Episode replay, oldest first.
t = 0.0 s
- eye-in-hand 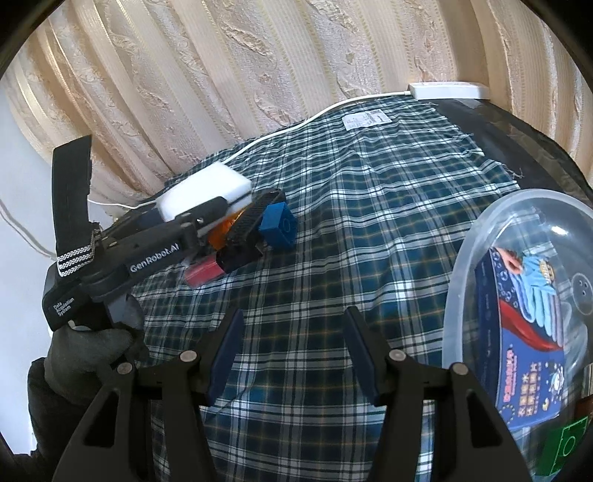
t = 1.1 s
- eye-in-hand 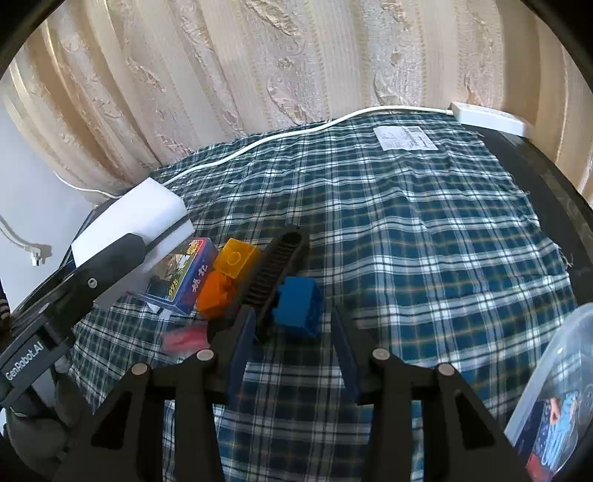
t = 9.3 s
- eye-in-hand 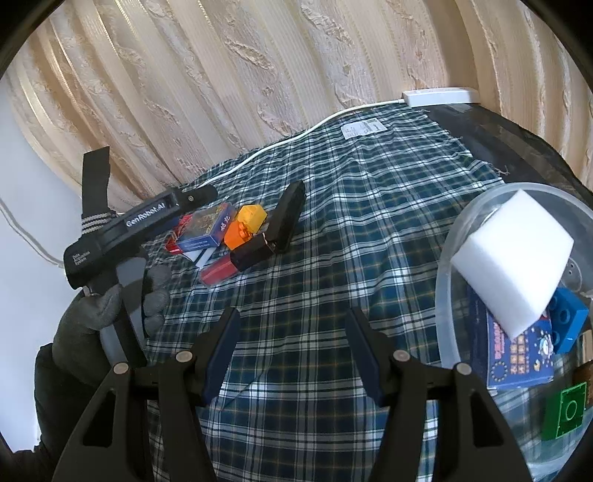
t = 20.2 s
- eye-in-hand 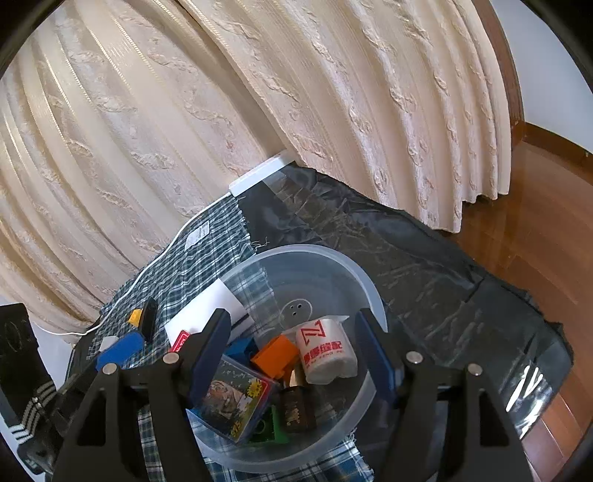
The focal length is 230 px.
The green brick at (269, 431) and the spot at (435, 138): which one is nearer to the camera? the green brick at (269, 431)
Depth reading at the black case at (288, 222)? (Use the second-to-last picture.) 240 millimeters
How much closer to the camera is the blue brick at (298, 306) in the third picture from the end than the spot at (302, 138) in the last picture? 402 millimeters
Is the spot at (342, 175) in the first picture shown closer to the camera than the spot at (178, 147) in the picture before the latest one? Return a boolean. true
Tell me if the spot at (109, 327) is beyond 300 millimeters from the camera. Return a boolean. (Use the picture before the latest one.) false
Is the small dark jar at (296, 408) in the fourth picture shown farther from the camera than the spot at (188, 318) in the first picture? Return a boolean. false
